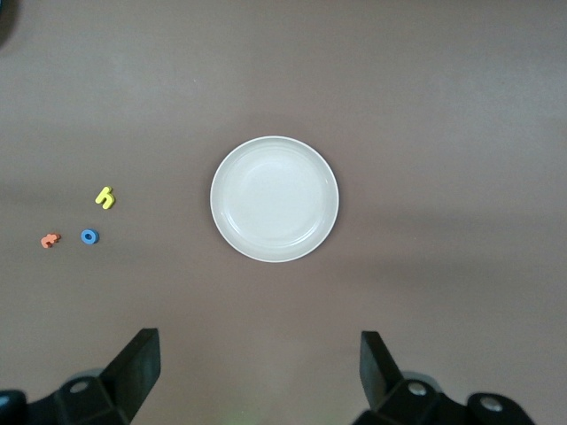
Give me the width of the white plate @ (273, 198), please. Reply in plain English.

197 millimetres

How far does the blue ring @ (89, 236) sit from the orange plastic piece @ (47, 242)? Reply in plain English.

approx 69 millimetres

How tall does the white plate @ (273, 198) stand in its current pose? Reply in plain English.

I'd say 18 millimetres.

